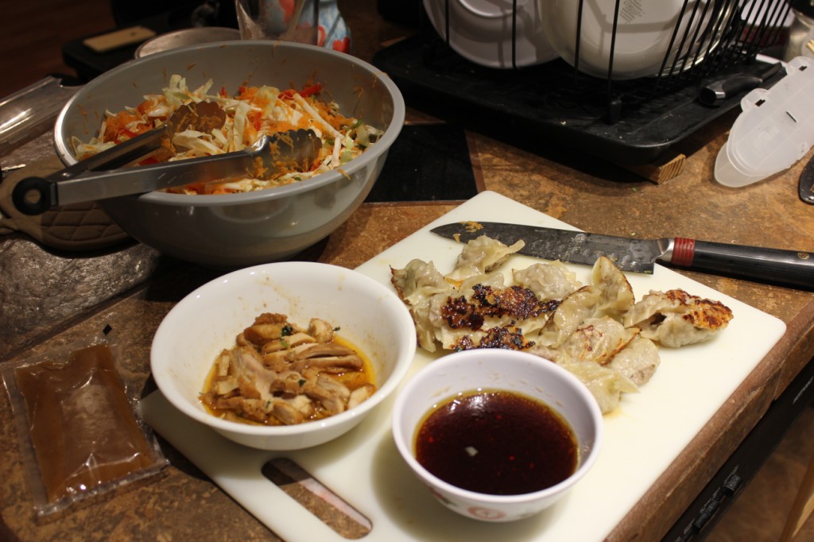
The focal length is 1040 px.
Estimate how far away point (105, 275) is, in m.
0.881
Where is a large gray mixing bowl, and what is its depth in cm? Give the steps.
Position in the image: (257, 209)
Endpoints: (62, 160), (397, 136)
Size in pixels = √((397 − 62)² + (160 − 136)²) = 336 px
Actual size ≈ 26.6 cm
Distance from the camera = focal length × actual size / size in pixels = 1040 × 26.6 / 336 = 82.3 cm
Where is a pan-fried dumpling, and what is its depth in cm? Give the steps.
Position in the image: (677, 317)
Endpoints: (624, 315), (731, 319)
Size in pixels = √((731 − 624)² + (319 − 315)²) = 107 px
Actual size ≈ 7.9 cm
Distance from the camera = focal length × actual size / size in pixels = 1040 × 7.9 / 107 = 76.8 cm
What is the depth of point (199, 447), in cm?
71.8
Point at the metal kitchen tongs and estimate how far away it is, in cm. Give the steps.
Position in the image: (163, 172)
Endpoints: (11, 195), (319, 141)
Size in pixels = √((319 − 11)² + (195 − 141)²) = 313 px
Actual size ≈ 23.0 cm
Distance from the camera = focal length × actual size / size in pixels = 1040 × 23.0 / 313 = 76.4 cm
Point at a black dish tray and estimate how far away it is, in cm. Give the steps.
Position in the image: (548, 103)
Endpoints: (373, 61), (780, 77)
Size in pixels = √((780 − 373)² + (77 − 61)²) = 407 px
Actual size ≈ 41.1 cm
Distance from the camera = focal length × actual size / size in pixels = 1040 × 41.1 / 407 = 105.0 cm
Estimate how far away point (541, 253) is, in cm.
86.9
